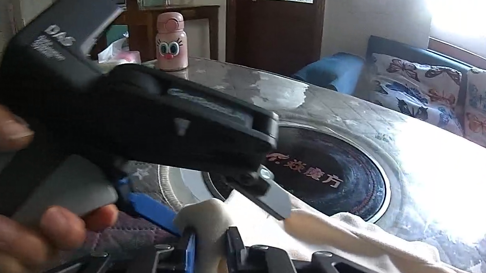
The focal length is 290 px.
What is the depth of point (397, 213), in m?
0.268
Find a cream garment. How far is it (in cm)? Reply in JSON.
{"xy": [386, 256], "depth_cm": 18.7}
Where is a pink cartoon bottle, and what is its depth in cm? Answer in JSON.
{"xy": [170, 41], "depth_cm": 67.3}
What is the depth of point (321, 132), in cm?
43.0
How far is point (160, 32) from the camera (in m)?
0.676
